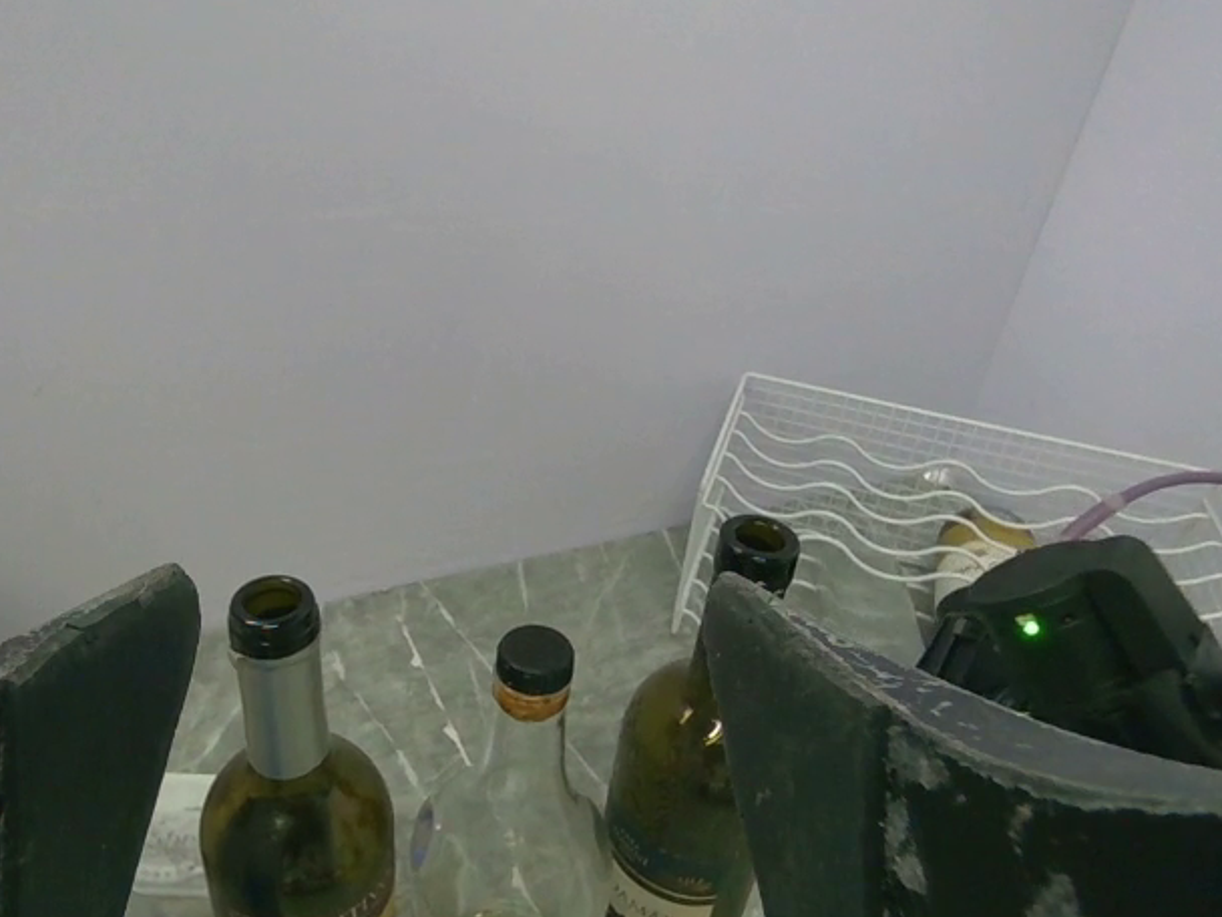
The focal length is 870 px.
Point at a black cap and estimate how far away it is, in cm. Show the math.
Position in the image: (537, 652)
Edge pixels: (497, 660), (573, 660)
Span in pixels = 573 − 497 = 76 px
True span ≈ 2.8 cm
Distance from the camera = focal length × true span ÷ span in pixels = 870 × 2.8 ÷ 76 = 32.1 cm
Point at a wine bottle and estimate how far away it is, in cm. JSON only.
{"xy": [507, 841], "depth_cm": 35.1}
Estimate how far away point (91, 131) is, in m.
0.493
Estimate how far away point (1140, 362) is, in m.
0.755
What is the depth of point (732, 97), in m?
0.630
